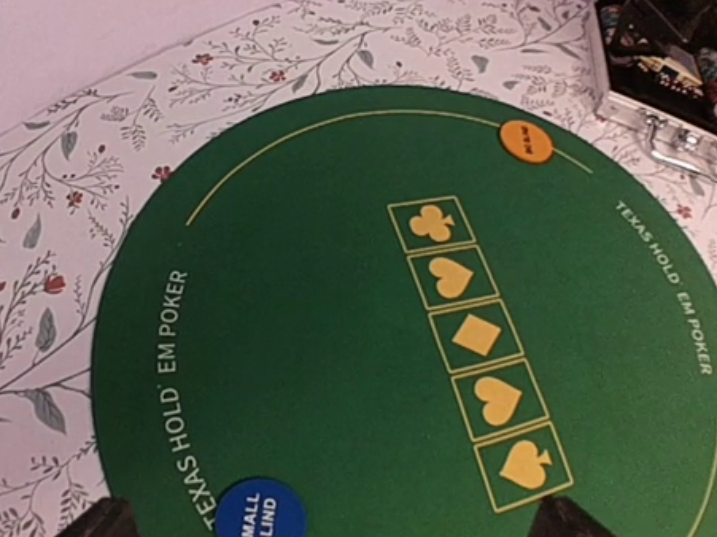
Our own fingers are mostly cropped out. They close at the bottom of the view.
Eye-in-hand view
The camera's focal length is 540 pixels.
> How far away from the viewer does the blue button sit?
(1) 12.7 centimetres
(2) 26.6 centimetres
2
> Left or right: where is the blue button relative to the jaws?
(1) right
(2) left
2
